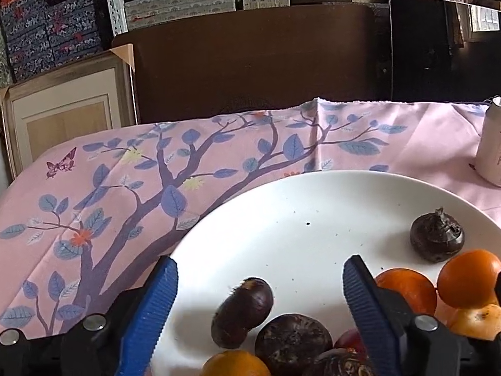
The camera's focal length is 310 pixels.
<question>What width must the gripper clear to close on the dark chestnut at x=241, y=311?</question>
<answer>My estimate is 23 millimetres.</answer>
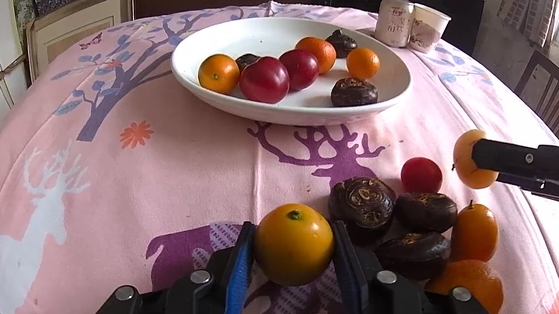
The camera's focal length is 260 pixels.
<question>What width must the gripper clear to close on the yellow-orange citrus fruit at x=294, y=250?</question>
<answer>My estimate is 34 millimetres.</answer>
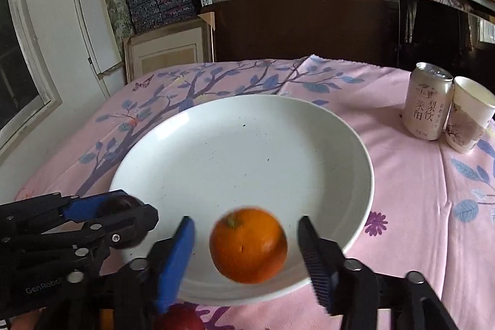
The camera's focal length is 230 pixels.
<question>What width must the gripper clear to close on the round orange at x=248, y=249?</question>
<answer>My estimate is 40 millimetres.</answer>
